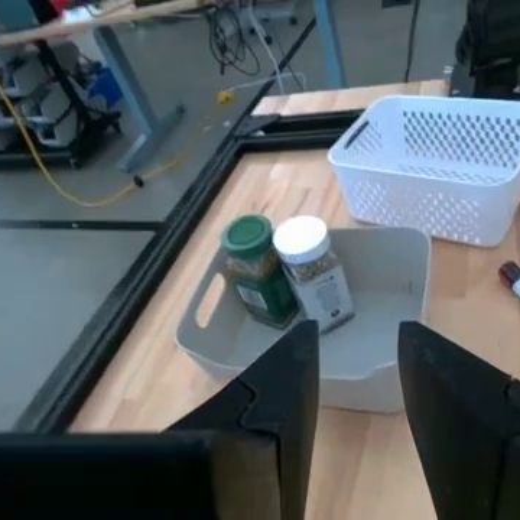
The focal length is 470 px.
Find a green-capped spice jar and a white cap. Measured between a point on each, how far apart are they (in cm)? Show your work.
Green-capped spice jar: pixel (259, 280), depth ≈ 40.0 cm
White cap: pixel (301, 236), depth ≈ 37.6 cm
Gap across the image ≈ 5.2 cm
Depth gap = 40.0 - 37.6 = 2.4 cm
Total distance = sqrt(gap across the image^2 + depth gap^2) = sqrt(5.2^2 + 2.4^2) = 5.7 cm
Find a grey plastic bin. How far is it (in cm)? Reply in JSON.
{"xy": [383, 253], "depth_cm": 40.5}
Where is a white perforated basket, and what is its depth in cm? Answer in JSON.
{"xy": [432, 158], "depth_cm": 58.4}
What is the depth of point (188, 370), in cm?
44.7
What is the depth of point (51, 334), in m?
1.825
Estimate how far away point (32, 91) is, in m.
2.528
